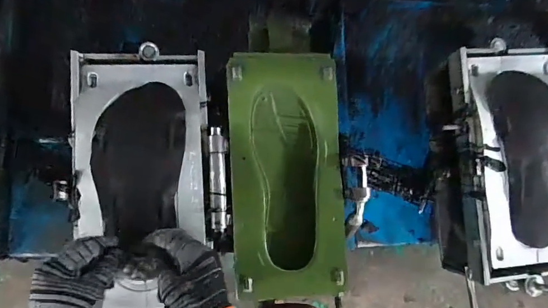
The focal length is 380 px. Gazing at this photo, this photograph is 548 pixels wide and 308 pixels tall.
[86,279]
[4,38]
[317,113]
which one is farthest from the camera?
[4,38]

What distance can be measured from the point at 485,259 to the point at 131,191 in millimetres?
561

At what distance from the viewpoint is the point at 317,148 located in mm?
593

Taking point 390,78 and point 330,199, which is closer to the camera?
point 330,199

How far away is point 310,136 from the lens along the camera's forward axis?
59.6cm

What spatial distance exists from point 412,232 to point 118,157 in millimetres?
569

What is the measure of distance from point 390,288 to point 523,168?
1.025 meters

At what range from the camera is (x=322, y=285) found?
0.547 m

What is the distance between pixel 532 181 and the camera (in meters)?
0.609

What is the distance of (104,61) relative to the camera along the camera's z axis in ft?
1.910

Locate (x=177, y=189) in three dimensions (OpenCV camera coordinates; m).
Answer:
(-0.138, 0.052, 0.544)

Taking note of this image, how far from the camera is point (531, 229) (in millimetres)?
601

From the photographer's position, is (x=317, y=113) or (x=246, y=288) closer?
(x=246, y=288)

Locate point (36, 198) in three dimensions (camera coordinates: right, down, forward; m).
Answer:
(-0.446, 0.085, 0.718)

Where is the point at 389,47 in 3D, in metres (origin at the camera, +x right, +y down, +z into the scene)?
(0.246, -0.227, 0.806)

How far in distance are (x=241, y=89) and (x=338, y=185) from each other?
20.8 cm

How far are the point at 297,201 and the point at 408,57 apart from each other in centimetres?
43.2

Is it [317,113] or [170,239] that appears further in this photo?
[317,113]

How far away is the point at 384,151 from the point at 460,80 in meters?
0.209

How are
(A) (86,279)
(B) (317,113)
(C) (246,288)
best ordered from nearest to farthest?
(A) (86,279) → (C) (246,288) → (B) (317,113)

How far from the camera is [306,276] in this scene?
548mm

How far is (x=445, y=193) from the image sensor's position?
2.473ft

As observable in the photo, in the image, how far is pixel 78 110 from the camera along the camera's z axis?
0.552 metres
